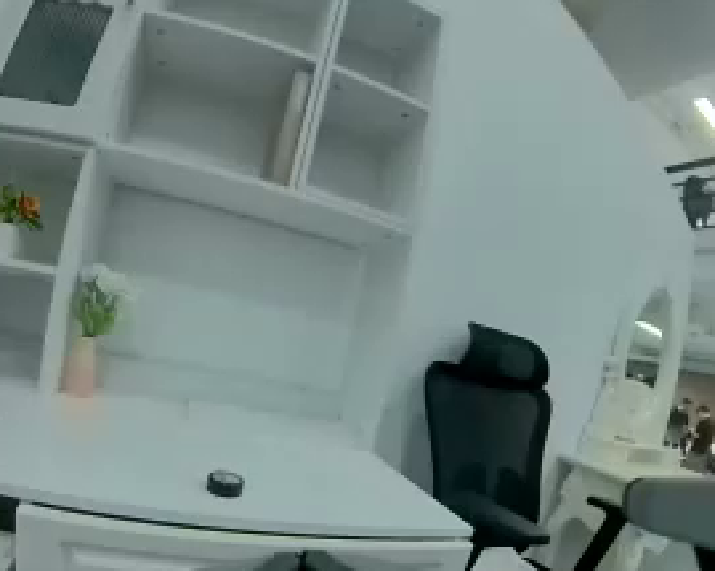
Question: What depth would a depth sensor at the camera report for the surface at column 490, row 27, in inches? Format: JSON
Answer: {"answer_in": 56.3}

Question: closest to cam between the compact at column 221, row 482 and the surface at column 586, row 150? Format: JSON
Answer: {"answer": "compact at column 221, row 482"}

Question: Let me know the depth of the surface at column 514, row 346. (Unit: inches) Format: JSON
Answer: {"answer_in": 49.2}

Question: Where along the depth axis is the surface at column 431, row 561, counting from the camera, in inches? Format: JSON
Answer: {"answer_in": 18.5}

Question: i need the depth for the surface at column 184, row 389
(Unit: inches) Format: JSON
Answer: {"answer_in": 36.4}

Question: What's the distance to the surface at column 328, row 144 from the camera position, in inches? Format: JSON
Answer: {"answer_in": 43.7}

